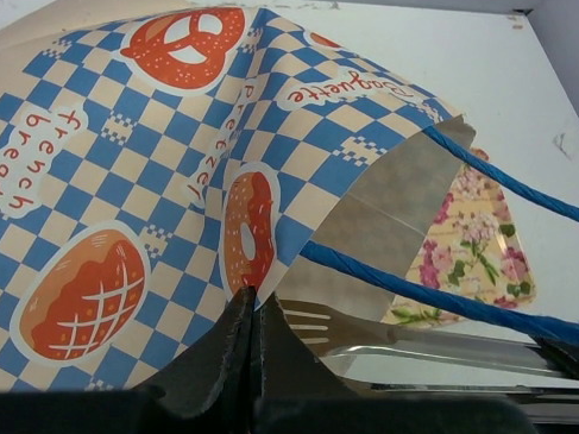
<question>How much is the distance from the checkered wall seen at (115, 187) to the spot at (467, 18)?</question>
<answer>Somewhere around 71.8 centimeters.</answer>
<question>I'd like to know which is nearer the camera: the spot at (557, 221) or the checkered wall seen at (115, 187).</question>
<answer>The checkered wall seen at (115, 187) sits closer.</answer>
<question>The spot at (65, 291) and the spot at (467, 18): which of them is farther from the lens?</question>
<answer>The spot at (467, 18) lies farther out.</answer>
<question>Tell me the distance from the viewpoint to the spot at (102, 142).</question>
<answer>Its depth is about 23.2 centimeters.</answer>
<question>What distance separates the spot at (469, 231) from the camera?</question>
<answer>57.6 centimeters or so.</answer>
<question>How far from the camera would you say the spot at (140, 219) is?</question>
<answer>The camera is 22.1 centimeters from the spot at (140, 219).</answer>
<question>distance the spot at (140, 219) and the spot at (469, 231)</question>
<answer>Estimated: 46.1 centimeters.</answer>
